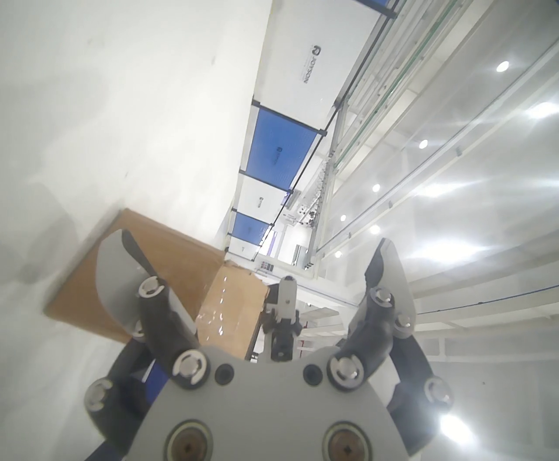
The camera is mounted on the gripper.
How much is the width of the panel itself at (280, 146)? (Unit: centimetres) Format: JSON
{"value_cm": 92.6}
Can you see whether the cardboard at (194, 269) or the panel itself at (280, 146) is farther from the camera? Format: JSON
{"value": "panel itself"}
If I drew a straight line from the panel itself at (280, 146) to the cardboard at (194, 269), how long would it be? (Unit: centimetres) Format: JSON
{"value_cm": 368.4}
